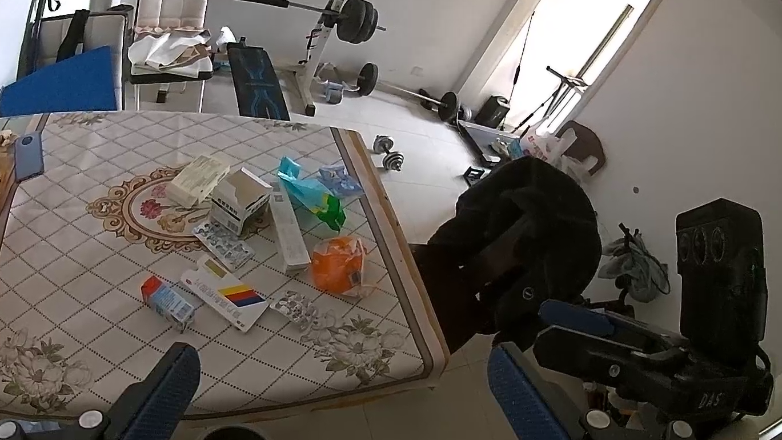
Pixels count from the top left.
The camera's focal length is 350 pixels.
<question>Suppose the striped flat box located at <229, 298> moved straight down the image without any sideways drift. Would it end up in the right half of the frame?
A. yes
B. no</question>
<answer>B</answer>
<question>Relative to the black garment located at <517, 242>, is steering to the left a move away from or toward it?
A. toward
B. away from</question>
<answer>B</answer>
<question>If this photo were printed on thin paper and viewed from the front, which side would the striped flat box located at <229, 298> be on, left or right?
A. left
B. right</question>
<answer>A</answer>
